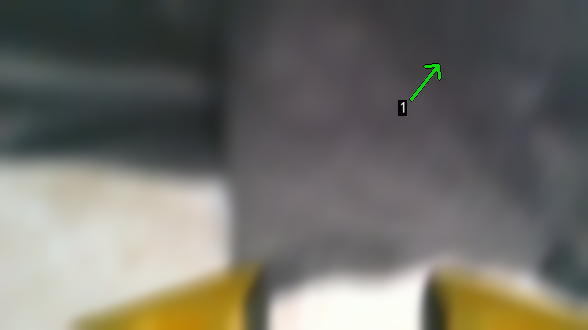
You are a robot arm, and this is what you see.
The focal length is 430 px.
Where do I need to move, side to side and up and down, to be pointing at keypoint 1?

3.4 centimeters to the right, 2.5 centimeters up

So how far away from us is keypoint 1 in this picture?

Around 15.9 centimeters

